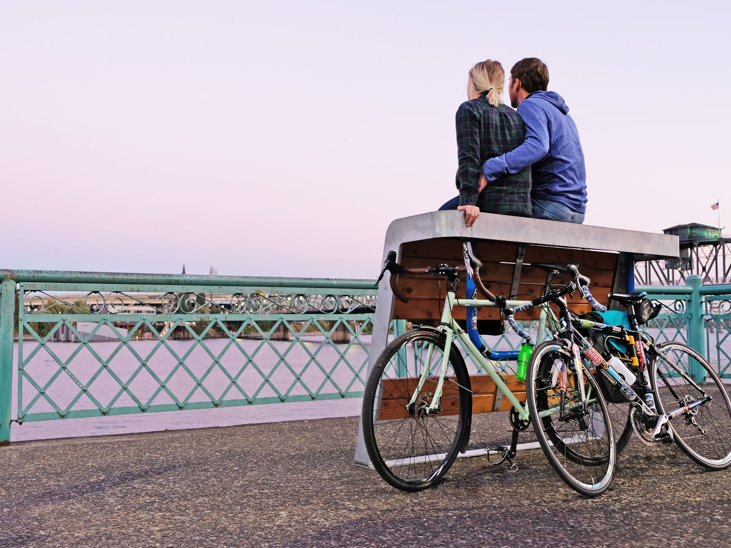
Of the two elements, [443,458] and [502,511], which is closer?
[502,511]

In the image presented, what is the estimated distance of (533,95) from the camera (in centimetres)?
315

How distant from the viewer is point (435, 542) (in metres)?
1.97

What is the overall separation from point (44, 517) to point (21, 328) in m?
1.87

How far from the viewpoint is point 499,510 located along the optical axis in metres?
2.32

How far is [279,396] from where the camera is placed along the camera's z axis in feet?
14.9

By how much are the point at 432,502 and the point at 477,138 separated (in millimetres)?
1560

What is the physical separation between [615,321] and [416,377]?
3.36 feet

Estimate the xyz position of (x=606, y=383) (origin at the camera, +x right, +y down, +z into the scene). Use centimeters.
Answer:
(110, 50, 292)

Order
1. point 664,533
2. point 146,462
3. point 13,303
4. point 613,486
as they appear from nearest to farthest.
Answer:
1. point 664,533
2. point 613,486
3. point 146,462
4. point 13,303

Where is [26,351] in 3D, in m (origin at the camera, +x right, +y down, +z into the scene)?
(-2.10, 0.48, 3.83)

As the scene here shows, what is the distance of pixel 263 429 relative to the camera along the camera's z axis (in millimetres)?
4172

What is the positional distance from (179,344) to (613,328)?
2685 mm

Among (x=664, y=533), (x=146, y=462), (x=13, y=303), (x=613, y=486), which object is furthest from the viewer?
(x=13, y=303)

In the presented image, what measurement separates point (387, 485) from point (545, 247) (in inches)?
52.8

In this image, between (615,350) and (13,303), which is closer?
(615,350)

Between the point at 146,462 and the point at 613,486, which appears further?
the point at 146,462

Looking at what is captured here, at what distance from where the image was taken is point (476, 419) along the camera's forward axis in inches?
182

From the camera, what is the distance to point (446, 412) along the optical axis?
8.82ft

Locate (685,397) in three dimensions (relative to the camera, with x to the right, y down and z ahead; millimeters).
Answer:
(1549, 599, 3098)

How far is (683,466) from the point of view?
305 cm

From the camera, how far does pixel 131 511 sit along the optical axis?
2.32m

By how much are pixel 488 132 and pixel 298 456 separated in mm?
1899
